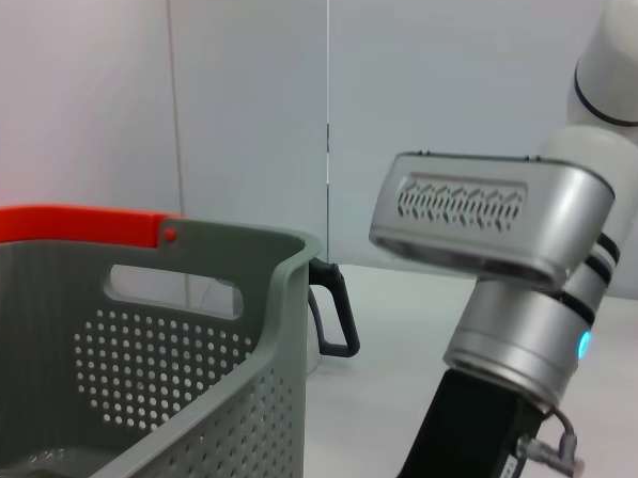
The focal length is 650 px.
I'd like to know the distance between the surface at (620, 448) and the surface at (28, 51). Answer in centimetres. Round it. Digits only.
52

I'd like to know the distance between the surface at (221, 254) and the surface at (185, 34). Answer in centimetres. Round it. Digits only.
29

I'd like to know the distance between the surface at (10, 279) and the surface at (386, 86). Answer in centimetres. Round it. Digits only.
60

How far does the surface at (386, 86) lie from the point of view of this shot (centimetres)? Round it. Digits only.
91

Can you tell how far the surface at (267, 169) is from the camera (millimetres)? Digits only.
793

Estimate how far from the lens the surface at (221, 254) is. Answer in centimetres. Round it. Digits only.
41

